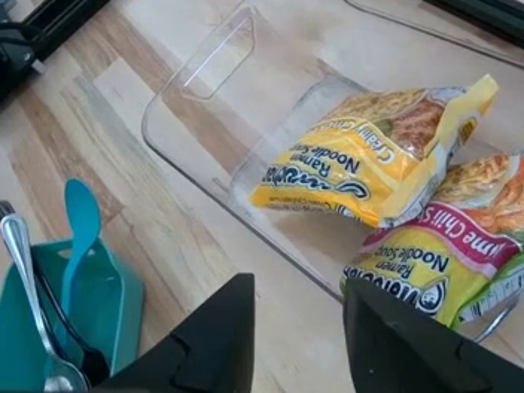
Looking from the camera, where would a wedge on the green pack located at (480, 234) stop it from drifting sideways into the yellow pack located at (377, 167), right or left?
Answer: Left
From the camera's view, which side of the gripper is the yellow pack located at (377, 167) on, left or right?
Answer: Right
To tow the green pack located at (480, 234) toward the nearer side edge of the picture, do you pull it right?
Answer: Yes
